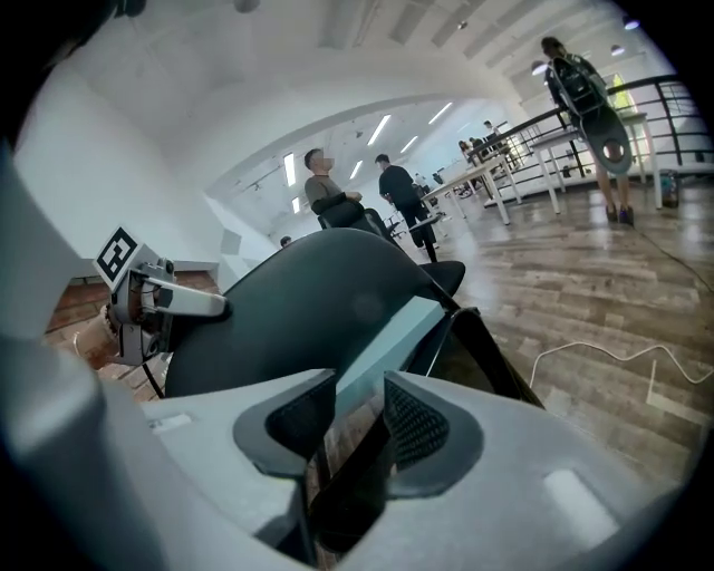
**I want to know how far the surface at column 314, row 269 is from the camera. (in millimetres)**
225 millimetres.

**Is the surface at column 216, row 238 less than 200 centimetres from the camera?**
Yes.

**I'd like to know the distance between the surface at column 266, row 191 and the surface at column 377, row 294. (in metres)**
4.375 metres.

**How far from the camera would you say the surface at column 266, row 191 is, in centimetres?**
329.3 centimetres.

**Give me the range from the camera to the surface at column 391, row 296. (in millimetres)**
259 millimetres.

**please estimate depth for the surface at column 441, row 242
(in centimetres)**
251.0 centimetres.

